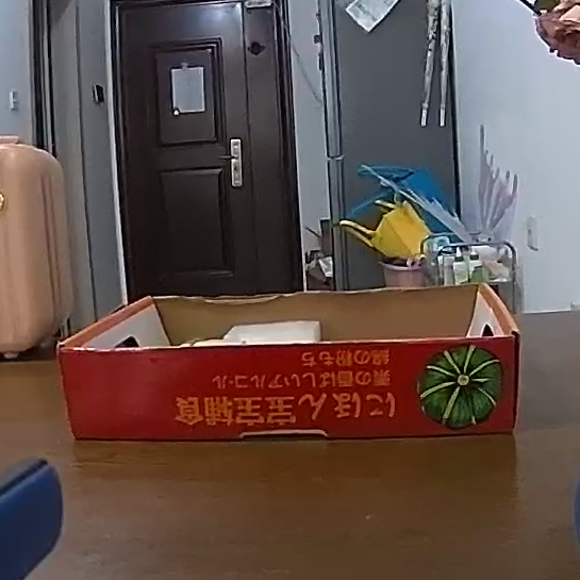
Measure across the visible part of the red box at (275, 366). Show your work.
Real size: about 32.1 cm
Opposite edges: (61, 374), (517, 358)
Size in the image = sqrt((517 - 61)^2 + (374 - 358)^2) = 456 px
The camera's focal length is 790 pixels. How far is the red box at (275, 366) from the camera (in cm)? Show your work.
Distance from the camera = focal length * real size / size in the image = 790 * 32.1 / 456 = 55.6 cm
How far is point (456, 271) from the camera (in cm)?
227.4
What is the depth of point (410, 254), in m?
2.921
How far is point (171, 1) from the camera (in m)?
4.932
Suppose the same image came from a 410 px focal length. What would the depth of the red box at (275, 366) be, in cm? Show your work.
Distance from the camera = focal length * real size / size in the image = 410 * 32.1 / 456 = 28.9 cm
